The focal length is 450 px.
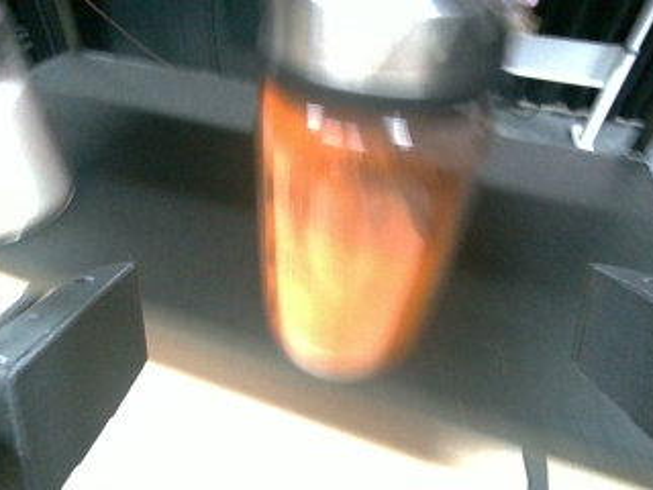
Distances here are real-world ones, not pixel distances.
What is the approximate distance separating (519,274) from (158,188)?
321mm

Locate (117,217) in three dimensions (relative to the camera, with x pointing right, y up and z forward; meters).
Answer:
(-0.179, 0.024, 0.374)

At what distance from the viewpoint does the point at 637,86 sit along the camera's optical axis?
5.846ft

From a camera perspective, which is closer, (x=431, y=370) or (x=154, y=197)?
(x=431, y=370)

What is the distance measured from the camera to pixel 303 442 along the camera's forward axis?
30.1 centimetres

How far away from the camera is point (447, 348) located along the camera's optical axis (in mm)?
306

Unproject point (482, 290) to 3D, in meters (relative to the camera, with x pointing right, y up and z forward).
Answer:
(0.120, -0.035, 0.343)

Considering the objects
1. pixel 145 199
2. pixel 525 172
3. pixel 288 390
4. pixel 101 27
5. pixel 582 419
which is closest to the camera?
pixel 582 419

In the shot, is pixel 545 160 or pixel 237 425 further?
pixel 545 160

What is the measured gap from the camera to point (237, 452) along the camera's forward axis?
29.2cm

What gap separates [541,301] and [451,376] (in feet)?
0.342

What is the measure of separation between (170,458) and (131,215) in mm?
199

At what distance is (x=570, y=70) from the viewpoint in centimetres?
143.8

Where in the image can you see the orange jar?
[358,215]

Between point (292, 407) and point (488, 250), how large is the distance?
8.02 inches

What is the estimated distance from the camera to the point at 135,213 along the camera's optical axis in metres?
0.380

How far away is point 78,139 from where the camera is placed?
45.0 centimetres

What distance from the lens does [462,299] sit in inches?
13.22
